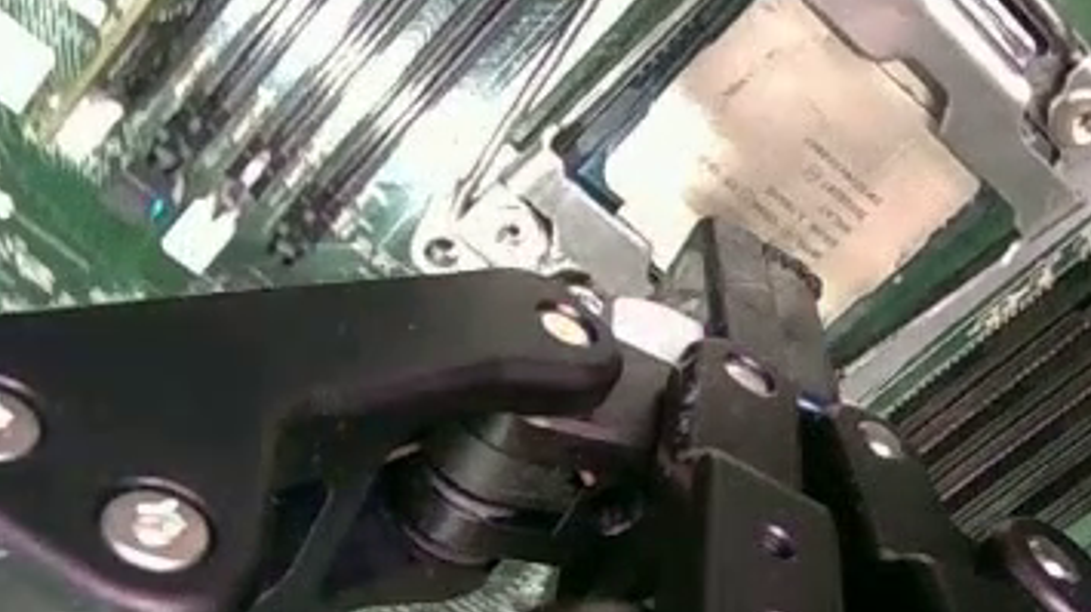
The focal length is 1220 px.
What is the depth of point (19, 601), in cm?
6.7
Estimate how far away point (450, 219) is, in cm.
18.9
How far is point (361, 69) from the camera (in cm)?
17.6
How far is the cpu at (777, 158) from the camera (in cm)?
18.4
